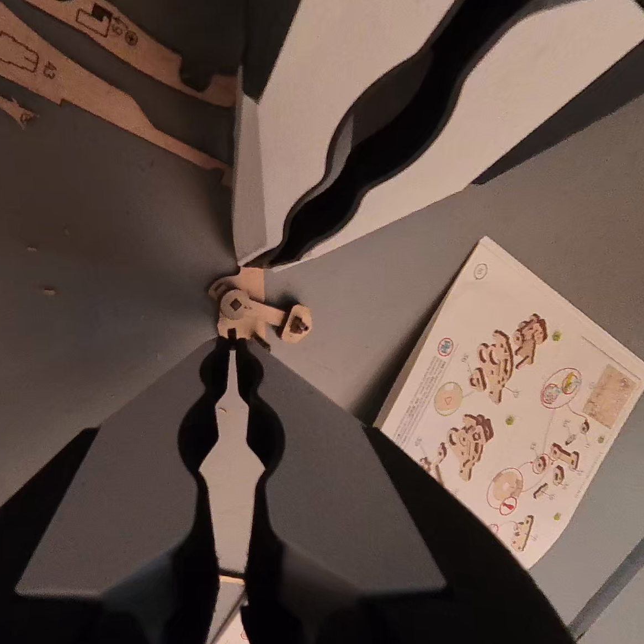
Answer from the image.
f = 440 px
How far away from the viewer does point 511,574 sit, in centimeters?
6.8 centimeters.

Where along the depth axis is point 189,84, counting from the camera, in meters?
0.138 meters.

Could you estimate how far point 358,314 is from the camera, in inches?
7.3 inches.

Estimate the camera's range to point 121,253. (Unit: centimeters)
14.1 centimeters.

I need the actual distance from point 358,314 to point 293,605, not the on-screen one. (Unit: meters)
0.128 meters.

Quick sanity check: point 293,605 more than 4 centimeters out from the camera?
Yes.

